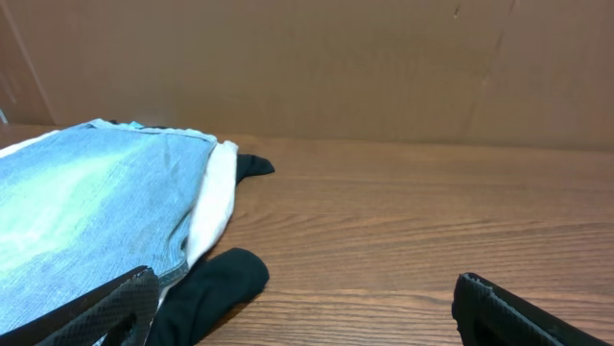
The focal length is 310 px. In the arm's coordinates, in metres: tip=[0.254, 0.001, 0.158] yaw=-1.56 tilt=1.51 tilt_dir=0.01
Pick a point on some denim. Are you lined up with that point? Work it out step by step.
Denim: at (101, 184)
Where the gripper would land if it went straight down: below the image
Error right in the image ~ -0.215 m
Error up in the image ~ 0.218 m
Image right, in the arm's axes = (cos(yaw), sin(yaw)) = (cos(-1.56), sin(-1.56)) = (0.011, -1.000)
Image up, in the arm's axes = (-sin(yaw), cos(yaw)) = (1.000, 0.011)
Move = error right * image right + error up * image up = -0.215 * (0.011, -1.000) + 0.218 * (1.000, 0.011) = (0.216, 0.217) m
New position = tip + move = (0.254, 0.001) + (0.216, 0.217) = (0.470, 0.218) m
Length of the move = sqrt(0.216**2 + 0.217**2) = 0.306 m
Lined up (within 0.02 m)? 0.306 >= 0.02, so no
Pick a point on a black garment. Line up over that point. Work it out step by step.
Black garment: at (224, 280)
Where the gripper would land if it went straight down: below the image
Error right in the image ~ -0.061 m
Error up in the image ~ 0.125 m
Image right, in the arm's axes = (cos(yaw), sin(yaw)) = (cos(-1.56), sin(-1.56)) = (0.011, -1.000)
Image up, in the arm's axes = (-sin(yaw), cos(yaw)) = (1.000, 0.011)
Move = error right * image right + error up * image up = -0.061 * (0.011, -1.000) + 0.125 * (1.000, 0.011) = (0.124, 0.062) m
New position = tip + move = (0.254, 0.001) + (0.124, 0.062) = (0.378, 0.063) m
Length of the move = sqrt(0.124**2 + 0.062**2) = 0.139 m
Lined up already (within 0.02 m)? 0.139 >= 0.02, so no
